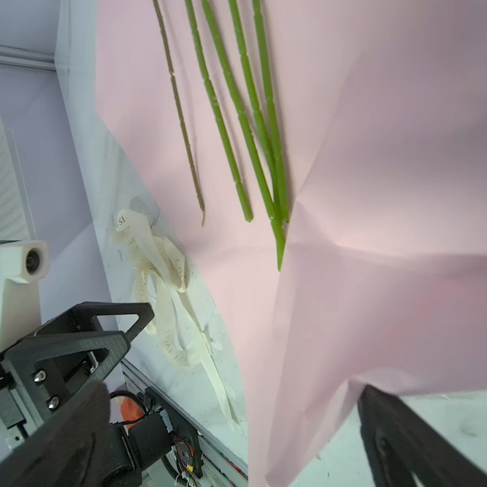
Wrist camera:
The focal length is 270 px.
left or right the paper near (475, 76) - Right.
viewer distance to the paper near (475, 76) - 101 millimeters.
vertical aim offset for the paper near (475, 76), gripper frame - 91 millimeters up.
